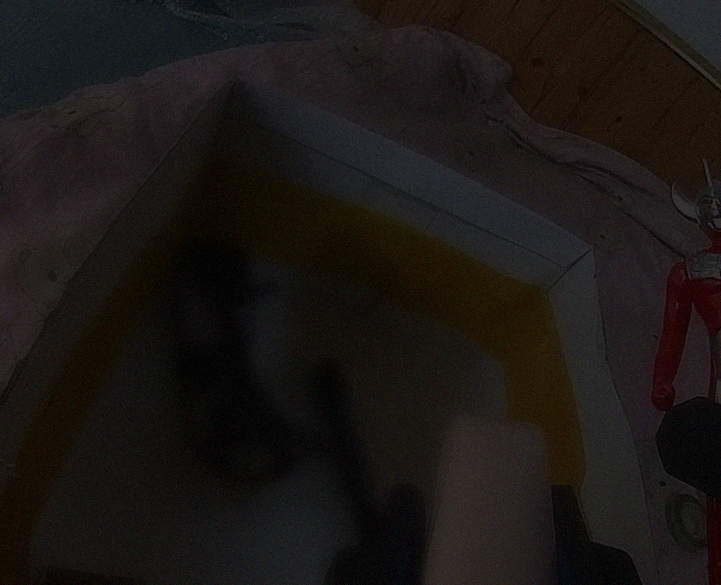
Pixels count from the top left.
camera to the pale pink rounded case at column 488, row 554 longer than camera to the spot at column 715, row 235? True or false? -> False
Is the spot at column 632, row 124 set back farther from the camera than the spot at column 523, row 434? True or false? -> True
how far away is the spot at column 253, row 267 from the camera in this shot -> ~34.4 cm
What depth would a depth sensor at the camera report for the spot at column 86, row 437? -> ~22.7 cm
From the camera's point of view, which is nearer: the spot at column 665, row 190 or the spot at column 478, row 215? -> The spot at column 478, row 215
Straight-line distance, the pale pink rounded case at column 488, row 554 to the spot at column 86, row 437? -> ~20.6 cm
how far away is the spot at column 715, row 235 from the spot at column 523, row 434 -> ~7.0 cm
